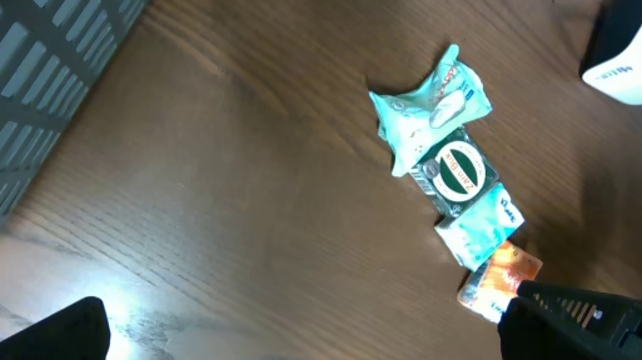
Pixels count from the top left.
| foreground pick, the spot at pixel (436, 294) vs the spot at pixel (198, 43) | The spot at pixel (198, 43) |
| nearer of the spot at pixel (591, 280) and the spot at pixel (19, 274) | The spot at pixel (19, 274) |
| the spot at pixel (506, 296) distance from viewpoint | 39 cm |
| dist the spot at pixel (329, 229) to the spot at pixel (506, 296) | 18 cm |
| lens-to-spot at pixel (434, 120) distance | 36 cm |
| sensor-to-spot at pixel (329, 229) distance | 37 cm |
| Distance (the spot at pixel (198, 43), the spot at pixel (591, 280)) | 48 cm |
